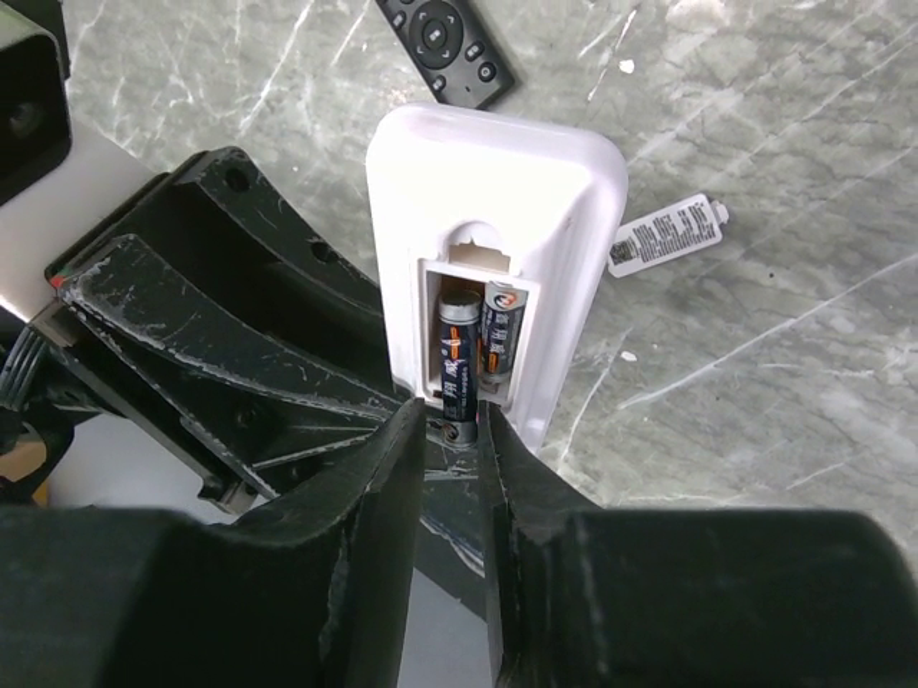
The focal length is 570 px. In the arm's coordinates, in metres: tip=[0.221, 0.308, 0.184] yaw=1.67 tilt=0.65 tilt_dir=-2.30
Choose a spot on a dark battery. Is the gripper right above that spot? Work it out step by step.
Dark battery: at (461, 307)
Spot straight below the gripper: (452, 407)
Error right in the image ~ 0.007 m
Error up in the image ~ 0.031 m
Image right, in the arm's axes = (cos(yaw), sin(yaw)) = (cos(1.67), sin(1.67)) = (-0.099, 0.995)
Image up, in the arm's axes = (-sin(yaw), cos(yaw)) = (-0.995, -0.099)
Move = error right * image right + error up * image up = 0.007 * (-0.099, 0.995) + 0.031 * (-0.995, -0.099) = (-0.032, 0.004) m
Goal = tip + move = (0.221, 0.308) + (-0.032, 0.004) = (0.189, 0.312) m
Distance to move = sqrt((-0.032)**2 + 0.004**2) = 0.032 m
Lined up (within 0.02 m)? 0.032 >= 0.02, so no
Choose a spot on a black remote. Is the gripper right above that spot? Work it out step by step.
Black remote: at (456, 58)
Spot straight below the gripper: (452, 407)
Error right in the image ~ -0.082 m
Error up in the image ~ 0.093 m
Image right, in the arm's axes = (cos(yaw), sin(yaw)) = (cos(1.67), sin(1.67)) = (-0.099, 0.995)
Image up, in the arm's axes = (-sin(yaw), cos(yaw)) = (-0.995, -0.099)
Move = error right * image right + error up * image up = -0.082 * (-0.099, 0.995) + 0.093 * (-0.995, -0.099) = (-0.084, -0.091) m
Goal = tip + move = (0.221, 0.308) + (-0.084, -0.091) = (0.137, 0.217) m
Distance to move = sqrt((-0.084)**2 + (-0.091)**2) = 0.124 m
Lined up (within 0.02 m)? 0.124 >= 0.02, so no
